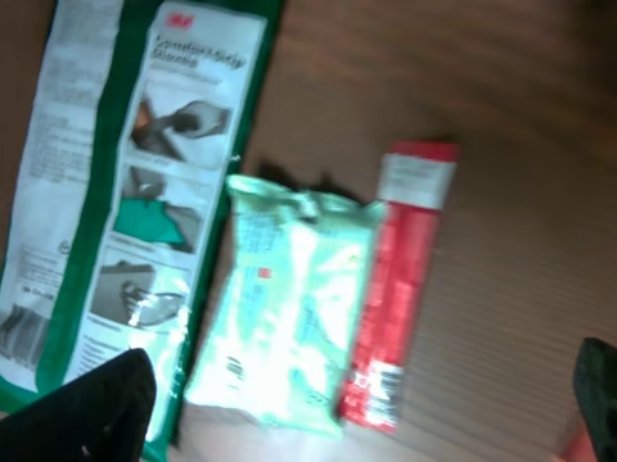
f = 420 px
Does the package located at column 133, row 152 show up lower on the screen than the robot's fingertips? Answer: no
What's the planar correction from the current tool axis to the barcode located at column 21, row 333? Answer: left by 7.8 in / down by 3.3 in
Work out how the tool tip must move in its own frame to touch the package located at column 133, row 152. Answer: left by 4.9 in / up by 0.6 in / forward by 6.0 in
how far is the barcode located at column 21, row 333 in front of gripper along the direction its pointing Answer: 4.8 in
